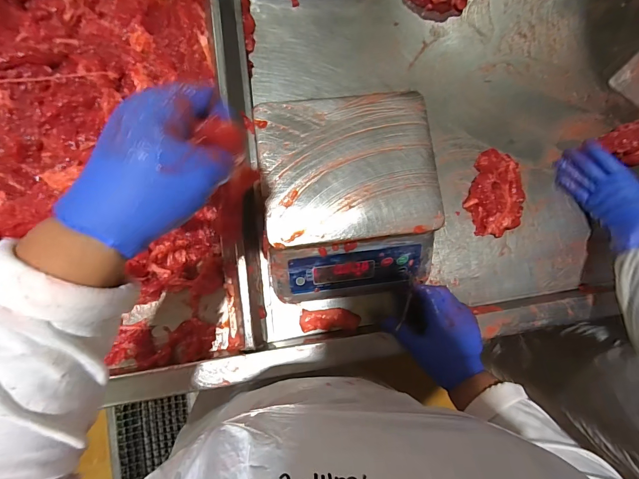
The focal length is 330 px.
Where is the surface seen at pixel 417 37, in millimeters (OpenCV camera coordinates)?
(174, -358, 591)

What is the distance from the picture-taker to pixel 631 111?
1.938 feet

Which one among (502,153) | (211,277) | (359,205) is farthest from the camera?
(502,153)

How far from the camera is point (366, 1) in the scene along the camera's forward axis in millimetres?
598

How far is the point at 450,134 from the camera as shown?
1.837 ft

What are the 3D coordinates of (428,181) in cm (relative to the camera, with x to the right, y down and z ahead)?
(13.8, -7.3, 42.0)

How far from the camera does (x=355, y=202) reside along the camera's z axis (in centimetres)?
41.3

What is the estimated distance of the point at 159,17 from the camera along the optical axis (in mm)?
531

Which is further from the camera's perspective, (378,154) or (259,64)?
(259,64)

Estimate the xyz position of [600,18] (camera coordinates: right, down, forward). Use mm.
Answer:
(532, -419, 629)

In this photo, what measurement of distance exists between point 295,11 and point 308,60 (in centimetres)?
8.9

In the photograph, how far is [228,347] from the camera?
487mm

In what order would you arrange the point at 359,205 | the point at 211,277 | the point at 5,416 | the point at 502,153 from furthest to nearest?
1. the point at 502,153
2. the point at 211,277
3. the point at 359,205
4. the point at 5,416

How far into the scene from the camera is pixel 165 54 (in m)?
0.52

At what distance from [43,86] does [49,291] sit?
0.43 metres

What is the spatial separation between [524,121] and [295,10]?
0.44 m

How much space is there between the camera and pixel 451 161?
1.801 ft

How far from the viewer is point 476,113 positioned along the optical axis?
0.57m

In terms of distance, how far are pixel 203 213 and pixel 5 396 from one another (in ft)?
1.12

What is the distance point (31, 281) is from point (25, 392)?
65 mm

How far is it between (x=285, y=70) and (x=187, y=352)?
0.48 m

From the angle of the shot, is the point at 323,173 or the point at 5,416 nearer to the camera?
the point at 5,416
